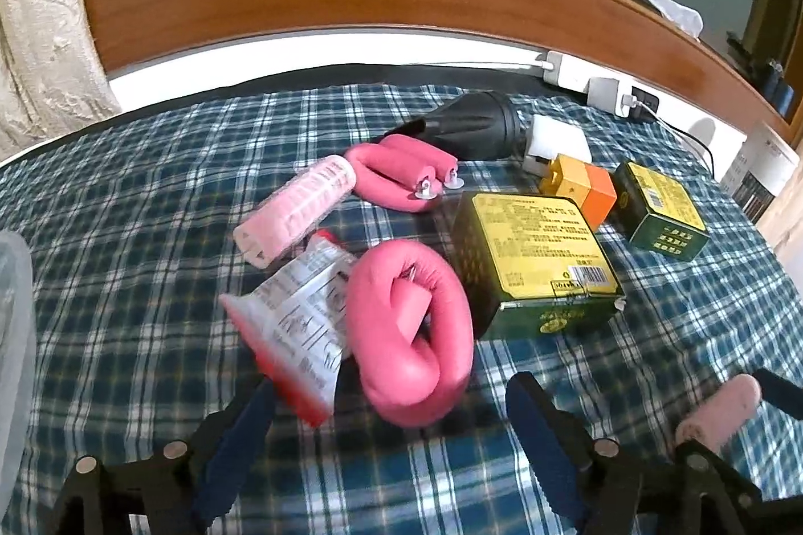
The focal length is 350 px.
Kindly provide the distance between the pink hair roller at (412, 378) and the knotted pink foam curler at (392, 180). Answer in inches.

Roughly 4.9 inches

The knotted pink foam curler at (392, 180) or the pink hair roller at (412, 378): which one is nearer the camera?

The pink hair roller

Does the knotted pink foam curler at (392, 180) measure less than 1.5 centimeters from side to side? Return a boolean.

False

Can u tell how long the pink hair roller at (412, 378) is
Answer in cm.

Roughly 6.5 centimeters

